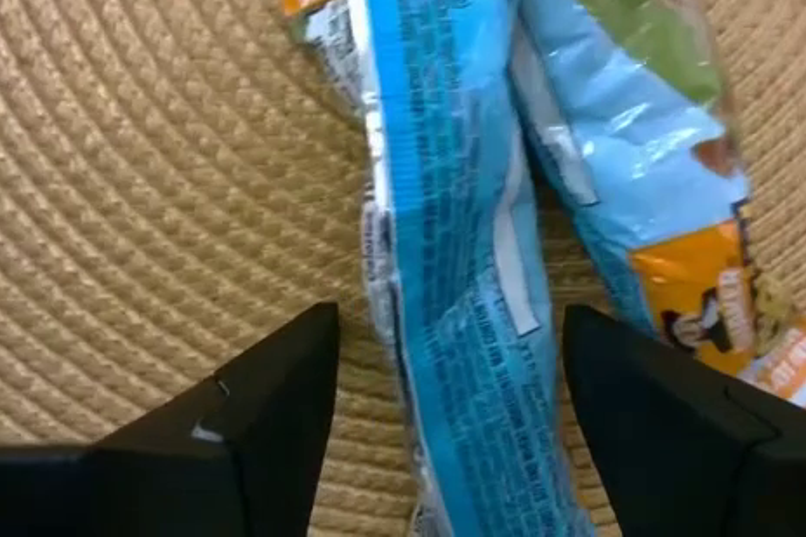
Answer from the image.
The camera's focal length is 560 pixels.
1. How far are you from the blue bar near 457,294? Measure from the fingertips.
I'd put it at 26 millimetres.
